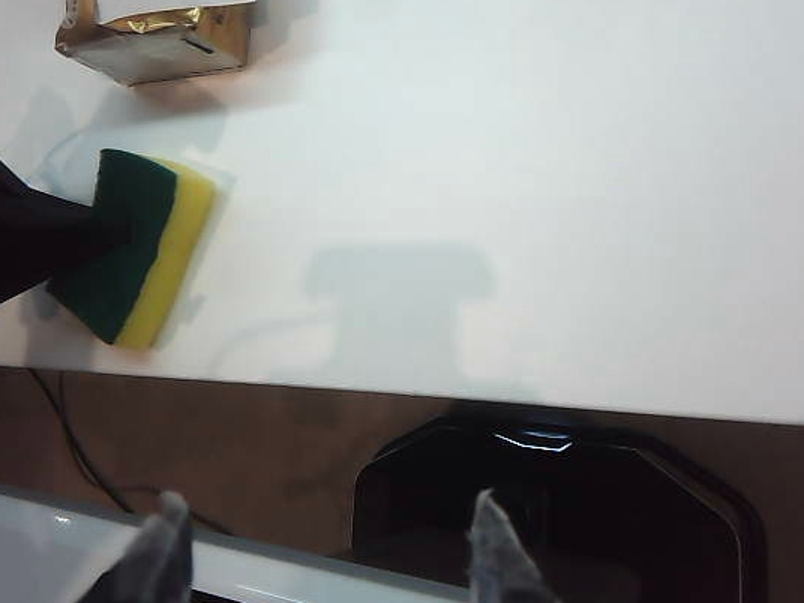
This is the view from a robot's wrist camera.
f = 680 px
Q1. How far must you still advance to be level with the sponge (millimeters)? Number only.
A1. 242

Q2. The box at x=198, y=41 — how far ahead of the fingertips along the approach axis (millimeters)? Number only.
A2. 297

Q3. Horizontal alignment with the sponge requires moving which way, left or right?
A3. left

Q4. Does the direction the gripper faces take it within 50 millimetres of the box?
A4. No

